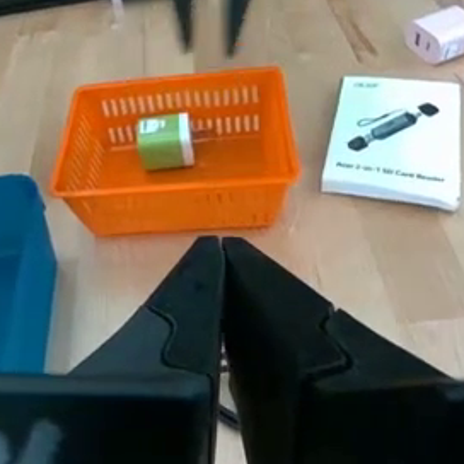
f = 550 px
Give your best guess for how wide the small green charger block is.
1.5 in
Tell me: the small green charger block or the orange perforated plastic basket, which is nearer the camera?
the orange perforated plastic basket
